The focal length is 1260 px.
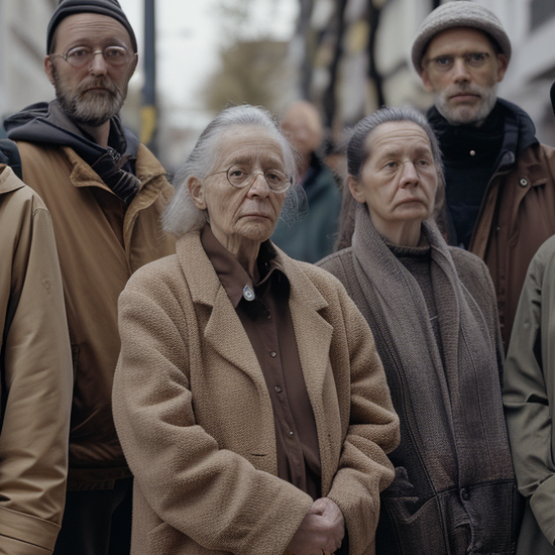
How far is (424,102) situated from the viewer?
37.4 meters

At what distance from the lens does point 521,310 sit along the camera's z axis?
368 cm

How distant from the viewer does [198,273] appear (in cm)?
312

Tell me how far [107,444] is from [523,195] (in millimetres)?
1582

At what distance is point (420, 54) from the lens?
435 centimetres

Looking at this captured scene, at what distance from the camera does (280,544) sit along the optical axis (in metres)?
2.89

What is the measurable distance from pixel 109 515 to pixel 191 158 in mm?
1073

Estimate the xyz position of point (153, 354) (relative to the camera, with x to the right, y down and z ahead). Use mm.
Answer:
(-290, 181, 2950)

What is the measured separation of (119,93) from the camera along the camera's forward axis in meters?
3.83

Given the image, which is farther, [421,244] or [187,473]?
[421,244]

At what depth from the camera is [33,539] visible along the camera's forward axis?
2959mm

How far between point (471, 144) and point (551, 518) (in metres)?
1.39

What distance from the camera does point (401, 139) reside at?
366 cm

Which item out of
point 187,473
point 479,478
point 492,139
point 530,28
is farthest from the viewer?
point 530,28

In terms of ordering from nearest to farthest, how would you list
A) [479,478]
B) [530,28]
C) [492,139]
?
[479,478] < [492,139] < [530,28]

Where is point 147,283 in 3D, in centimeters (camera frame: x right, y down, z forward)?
(-32, 1, 309)

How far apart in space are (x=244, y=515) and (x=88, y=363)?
0.85 m

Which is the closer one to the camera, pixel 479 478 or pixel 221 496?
pixel 221 496

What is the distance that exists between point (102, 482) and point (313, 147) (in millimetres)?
4212

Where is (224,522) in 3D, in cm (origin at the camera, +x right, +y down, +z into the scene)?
(-12, 56, 287)

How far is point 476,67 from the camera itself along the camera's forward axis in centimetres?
420

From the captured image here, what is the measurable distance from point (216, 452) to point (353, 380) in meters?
0.53

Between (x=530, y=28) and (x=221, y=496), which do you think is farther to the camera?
(x=530, y=28)
